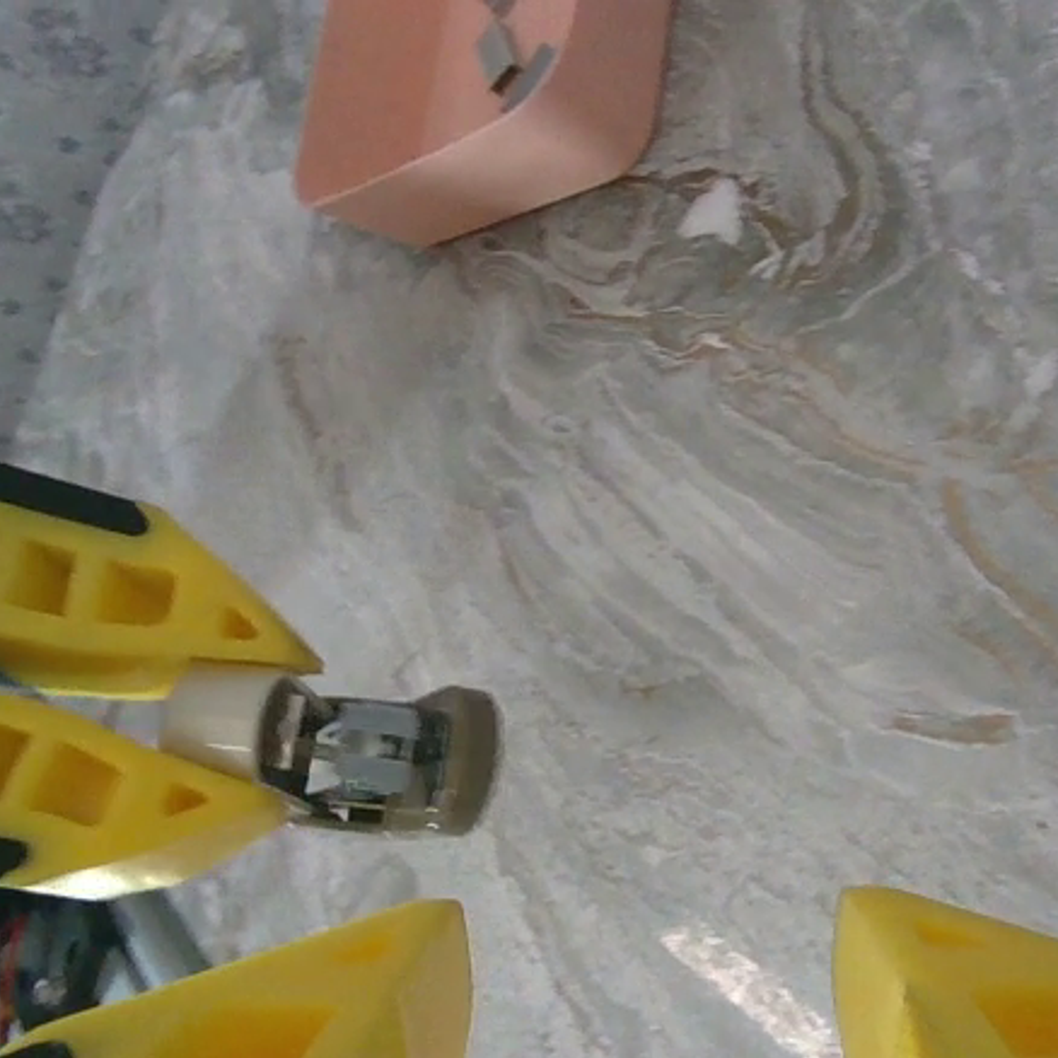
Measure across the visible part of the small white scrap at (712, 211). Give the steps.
Actual span ~ 1.7 cm
Edge pixels: (709, 237), (718, 177)
Apparent span = sqrt((718 - 709)**2 + (237 - 177)**2) = 61 px
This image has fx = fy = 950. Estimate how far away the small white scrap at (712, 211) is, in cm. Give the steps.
Depth = focal length * actual span / apparent span = 950 * 1.7 / 61 = 26.5 cm
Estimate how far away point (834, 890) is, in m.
0.192
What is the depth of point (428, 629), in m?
0.294
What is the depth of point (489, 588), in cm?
28.0
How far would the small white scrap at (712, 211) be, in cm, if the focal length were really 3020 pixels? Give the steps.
Depth = focal length * actual span / apparent span = 3020 * 1.7 / 61 = 84.2 cm
